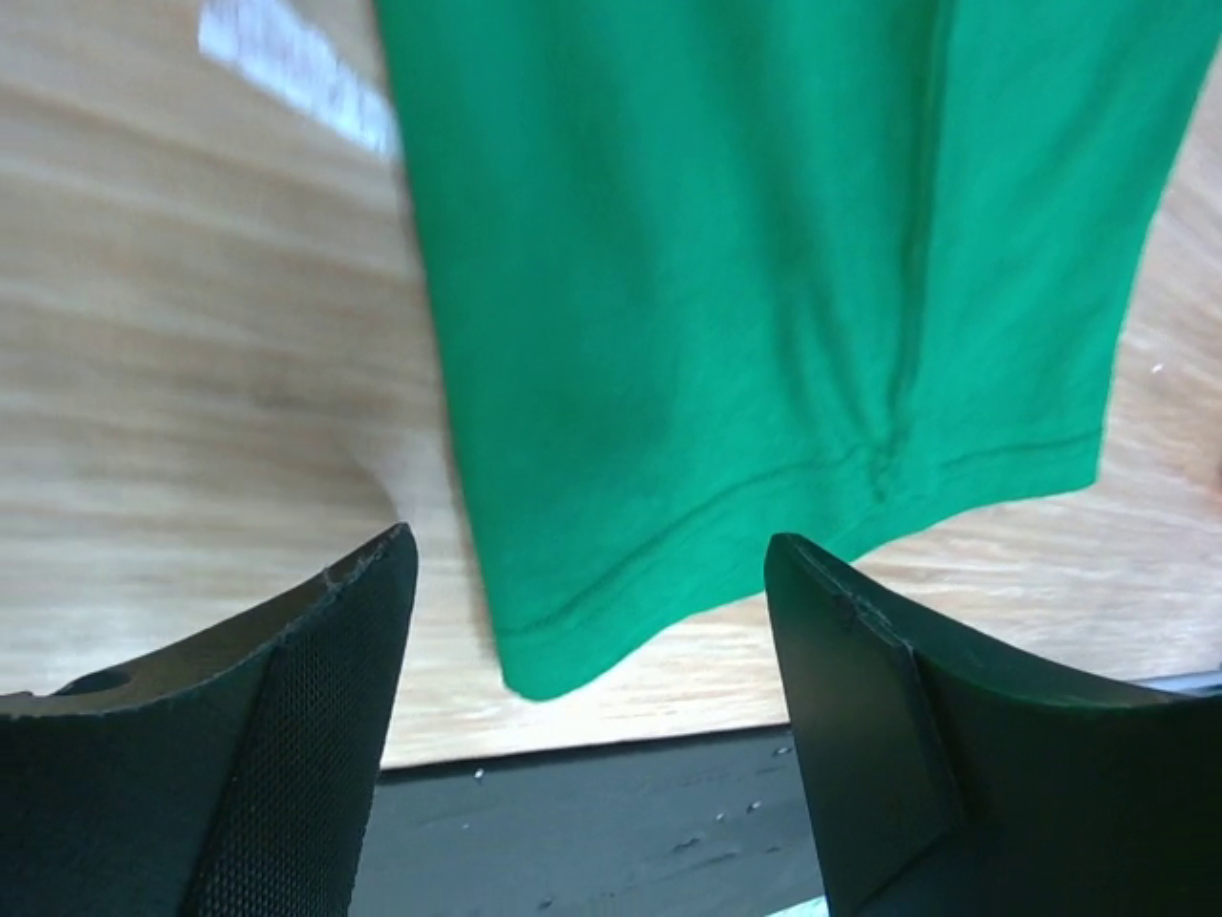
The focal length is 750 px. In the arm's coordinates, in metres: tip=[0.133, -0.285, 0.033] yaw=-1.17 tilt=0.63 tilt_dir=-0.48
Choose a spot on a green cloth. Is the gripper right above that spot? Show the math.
Green cloth: pixel (778, 266)
Spot straight below the gripper: (547, 504)
Error right in the image ≈ 0.058 m
Error up in the image ≈ 0.046 m
Image right, in the arm's axes = (cos(yaw), sin(yaw)) = (cos(-1.17), sin(-1.17)) = (0.390, -0.921)
Image up, in the arm's axes = (-sin(yaw), cos(yaw)) = (0.921, 0.390)
Move = error right × image right + error up × image up = 0.058 × (0.390, -0.921) + 0.046 × (0.921, 0.390) = (0.065, -0.035) m
Target = tip + move = (0.133, -0.285) + (0.065, -0.035) = (0.198, -0.320) m
Distance to move = √(0.065² + (-0.035)²) = 0.074 m
Lined up (within 0.02 m)? 0.074 ≥ 0.02, so no
